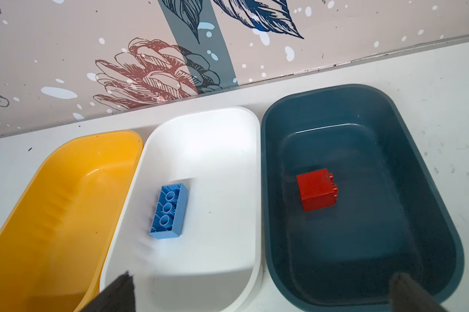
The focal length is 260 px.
Cropping steadily from the right border, which object starts losing pixels first: the red lego at (318, 190) or the blue lego at (169, 211)?
the red lego
If the robot grabbed at the view's centre and missed the red lego at (318, 190), which way should the next attempt move, left or right?
right
Taking the blue lego at (169, 211) as zero, is the gripper's sideways error toward the camera's left or right?
right
